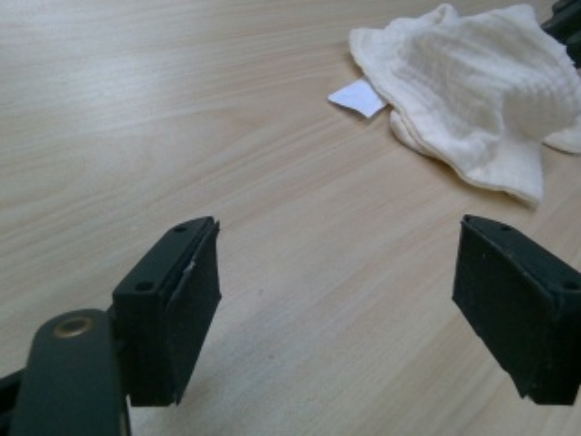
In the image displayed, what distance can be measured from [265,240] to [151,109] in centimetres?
9.5

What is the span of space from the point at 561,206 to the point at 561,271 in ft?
0.605

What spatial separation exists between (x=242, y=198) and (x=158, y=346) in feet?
0.386

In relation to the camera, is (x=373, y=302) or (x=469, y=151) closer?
(x=373, y=302)

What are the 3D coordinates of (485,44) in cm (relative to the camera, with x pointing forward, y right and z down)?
(22.4, 11.3, -10.0)

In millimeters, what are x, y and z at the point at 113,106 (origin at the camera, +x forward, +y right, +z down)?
(198, -88, -56)

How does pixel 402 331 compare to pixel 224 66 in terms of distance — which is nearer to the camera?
pixel 402 331

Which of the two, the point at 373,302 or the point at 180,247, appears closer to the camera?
the point at 180,247

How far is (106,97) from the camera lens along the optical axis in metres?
0.201

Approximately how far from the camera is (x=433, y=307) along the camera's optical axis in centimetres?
16.3

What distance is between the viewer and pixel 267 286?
0.156 m

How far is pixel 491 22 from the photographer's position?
22.0 centimetres

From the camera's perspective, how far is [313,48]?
276 mm

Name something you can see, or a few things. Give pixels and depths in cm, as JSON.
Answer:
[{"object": "cloth", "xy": [476, 100], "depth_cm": 22.1}, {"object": "tag", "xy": [356, 99], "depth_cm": 24.5}]

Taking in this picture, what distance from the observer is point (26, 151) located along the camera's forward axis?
0.558ft

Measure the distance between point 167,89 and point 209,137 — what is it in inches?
1.66

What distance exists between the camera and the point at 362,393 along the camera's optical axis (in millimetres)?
136

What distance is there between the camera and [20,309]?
0.433ft
